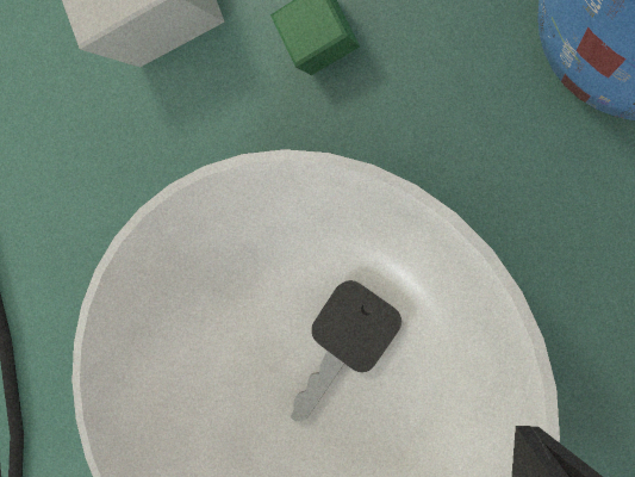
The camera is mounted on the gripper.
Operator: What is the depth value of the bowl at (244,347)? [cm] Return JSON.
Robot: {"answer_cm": 23}
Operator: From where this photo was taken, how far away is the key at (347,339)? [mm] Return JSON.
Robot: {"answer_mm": 218}
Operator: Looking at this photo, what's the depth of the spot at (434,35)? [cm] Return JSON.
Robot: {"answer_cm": 21}
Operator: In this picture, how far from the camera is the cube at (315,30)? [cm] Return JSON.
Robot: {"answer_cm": 20}
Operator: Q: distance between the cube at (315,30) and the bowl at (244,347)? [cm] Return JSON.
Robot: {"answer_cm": 11}
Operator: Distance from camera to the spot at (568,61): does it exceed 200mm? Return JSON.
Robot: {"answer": false}
